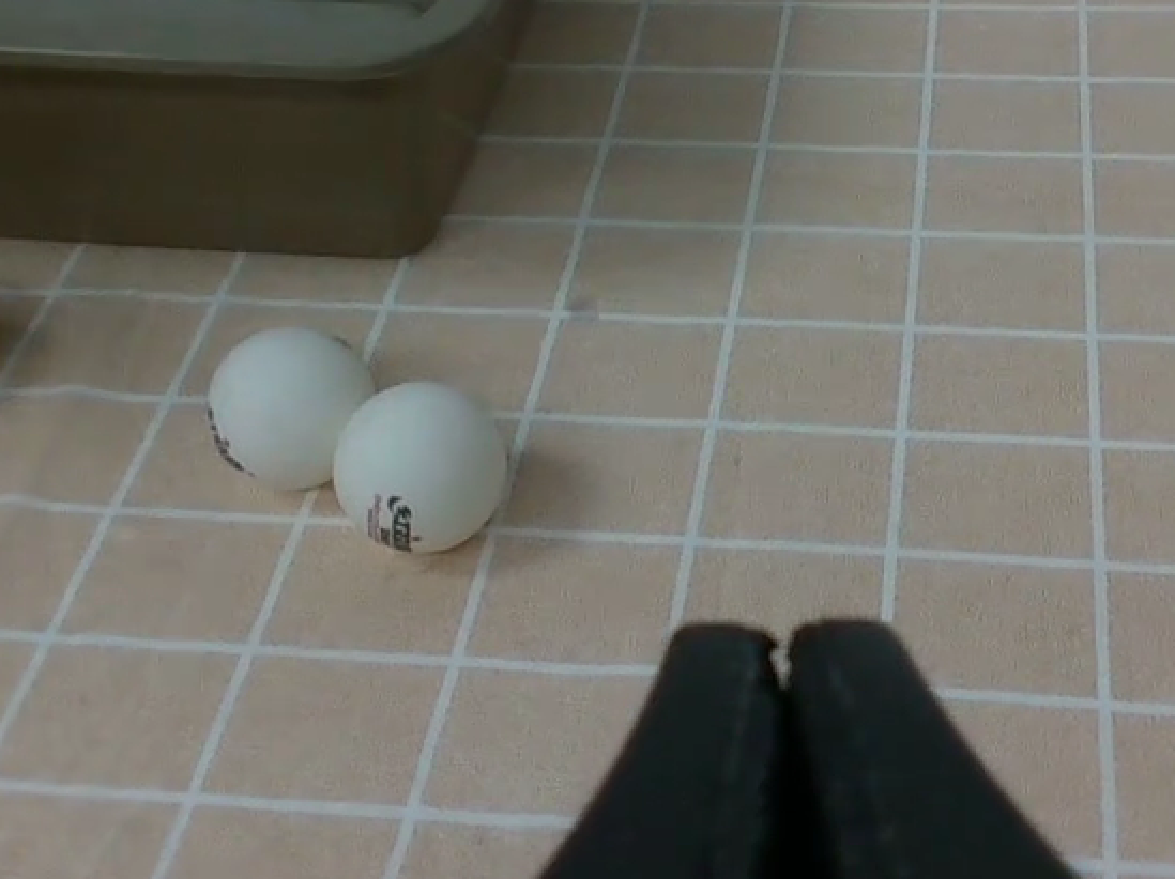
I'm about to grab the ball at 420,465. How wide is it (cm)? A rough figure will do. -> 4 centimetres, roughly.
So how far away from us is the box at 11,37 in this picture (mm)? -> 487 millimetres from the camera.
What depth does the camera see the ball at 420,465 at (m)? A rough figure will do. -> It's about 0.44 metres away.
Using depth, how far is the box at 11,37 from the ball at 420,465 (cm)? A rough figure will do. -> About 16 centimetres, straight-line.
